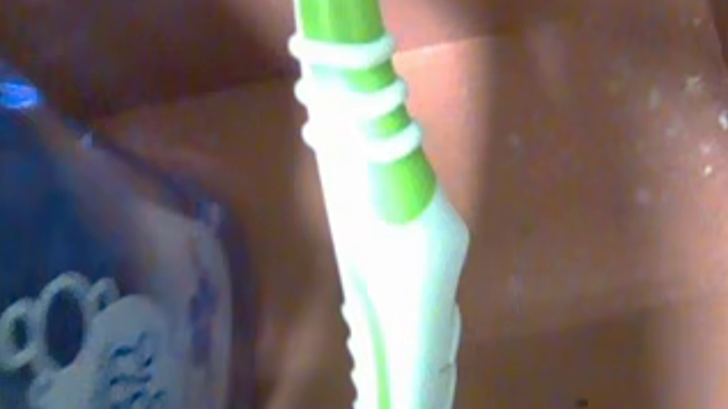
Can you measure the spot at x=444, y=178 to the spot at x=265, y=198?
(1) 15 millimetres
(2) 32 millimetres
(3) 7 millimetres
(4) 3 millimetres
(2)

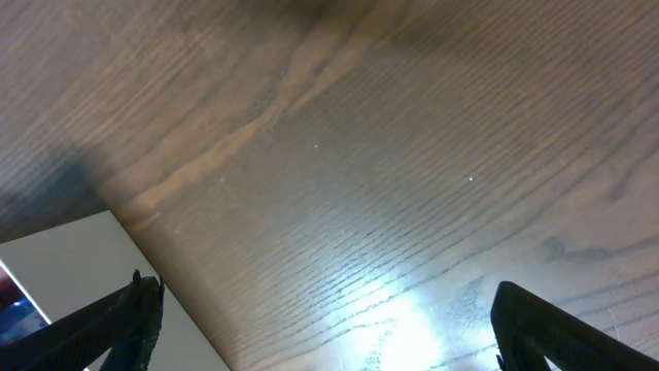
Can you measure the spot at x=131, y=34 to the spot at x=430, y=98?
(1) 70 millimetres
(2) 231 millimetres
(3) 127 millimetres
(2)

